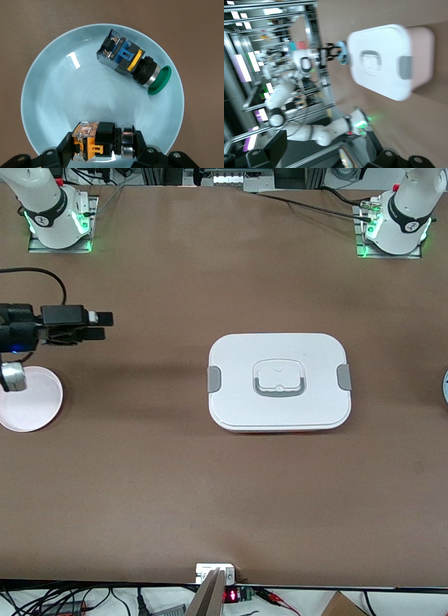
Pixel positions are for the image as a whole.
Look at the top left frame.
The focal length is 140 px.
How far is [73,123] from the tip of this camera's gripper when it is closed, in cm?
4.2

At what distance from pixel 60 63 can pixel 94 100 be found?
0.061 m

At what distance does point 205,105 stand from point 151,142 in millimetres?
88

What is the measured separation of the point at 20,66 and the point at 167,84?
0.599 ft

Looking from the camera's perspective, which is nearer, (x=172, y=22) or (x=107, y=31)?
(x=107, y=31)

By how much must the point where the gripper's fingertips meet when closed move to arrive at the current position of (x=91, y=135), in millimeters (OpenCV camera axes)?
(-11, -13, -32)

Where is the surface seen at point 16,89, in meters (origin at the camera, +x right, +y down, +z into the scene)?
(-0.119, 0.005, 0.166)

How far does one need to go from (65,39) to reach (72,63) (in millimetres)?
29

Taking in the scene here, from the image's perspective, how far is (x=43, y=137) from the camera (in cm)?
16.3

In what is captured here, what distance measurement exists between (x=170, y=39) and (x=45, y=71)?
16.0cm

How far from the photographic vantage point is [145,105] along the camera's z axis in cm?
17.4

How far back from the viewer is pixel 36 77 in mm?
154

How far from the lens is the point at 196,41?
17.7cm

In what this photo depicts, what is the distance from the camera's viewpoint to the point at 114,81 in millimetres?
171

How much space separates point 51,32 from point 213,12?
0.690 ft

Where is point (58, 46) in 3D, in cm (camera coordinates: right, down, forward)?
(-6.2, -4.4, 15.2)

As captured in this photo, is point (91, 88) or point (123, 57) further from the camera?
point (91, 88)

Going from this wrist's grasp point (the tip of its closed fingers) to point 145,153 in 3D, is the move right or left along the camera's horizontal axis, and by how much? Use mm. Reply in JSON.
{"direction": "right", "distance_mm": 36}

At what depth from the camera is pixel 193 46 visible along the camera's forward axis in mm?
177

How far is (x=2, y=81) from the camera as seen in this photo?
16.4 cm

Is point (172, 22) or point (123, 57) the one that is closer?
point (123, 57)

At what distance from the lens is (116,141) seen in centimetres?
13.7

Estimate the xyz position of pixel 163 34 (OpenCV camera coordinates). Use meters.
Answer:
(0.065, -0.065, 0.174)

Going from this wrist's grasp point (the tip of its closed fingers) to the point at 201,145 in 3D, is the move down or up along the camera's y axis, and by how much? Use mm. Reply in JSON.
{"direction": "down", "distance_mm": 20}

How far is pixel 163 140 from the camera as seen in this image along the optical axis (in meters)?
0.169
